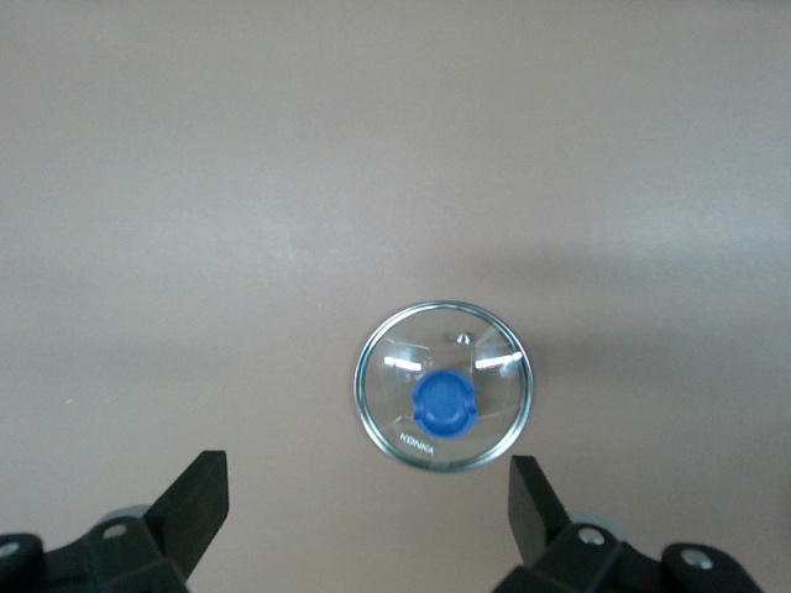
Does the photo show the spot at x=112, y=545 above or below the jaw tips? Below
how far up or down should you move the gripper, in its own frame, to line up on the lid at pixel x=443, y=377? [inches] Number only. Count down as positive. 1.1
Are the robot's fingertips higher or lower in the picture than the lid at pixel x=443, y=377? Lower
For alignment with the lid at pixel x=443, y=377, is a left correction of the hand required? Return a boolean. False
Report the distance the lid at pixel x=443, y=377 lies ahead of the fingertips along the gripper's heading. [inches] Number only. 10.1
